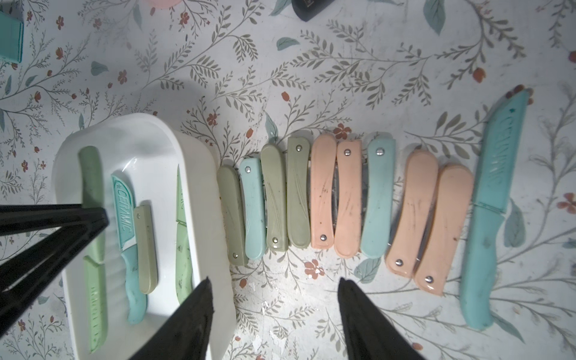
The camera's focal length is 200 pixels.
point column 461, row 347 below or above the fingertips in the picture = below
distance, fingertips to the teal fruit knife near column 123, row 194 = 24.9 cm
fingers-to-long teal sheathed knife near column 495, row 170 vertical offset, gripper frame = 2.3 cm up
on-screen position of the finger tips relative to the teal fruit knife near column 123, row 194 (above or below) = below
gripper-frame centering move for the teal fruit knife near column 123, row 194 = 19.4 cm left and 4.2 cm down
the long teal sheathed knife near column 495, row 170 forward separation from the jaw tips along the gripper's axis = 7.9 cm
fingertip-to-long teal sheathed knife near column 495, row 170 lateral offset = 16.4 cm right
